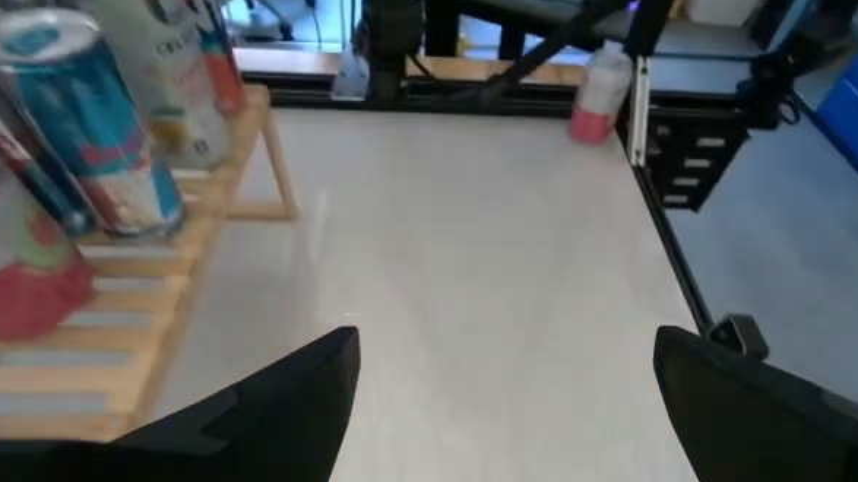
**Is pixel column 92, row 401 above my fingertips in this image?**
no

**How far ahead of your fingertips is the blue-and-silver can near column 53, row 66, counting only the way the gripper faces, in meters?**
0.14m

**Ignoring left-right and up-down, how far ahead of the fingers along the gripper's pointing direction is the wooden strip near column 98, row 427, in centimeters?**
10cm

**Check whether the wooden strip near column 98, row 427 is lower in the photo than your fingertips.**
yes

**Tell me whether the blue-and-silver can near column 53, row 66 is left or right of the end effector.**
left

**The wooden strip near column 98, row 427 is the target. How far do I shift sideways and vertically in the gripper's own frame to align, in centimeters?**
left by 20cm, then down by 11cm

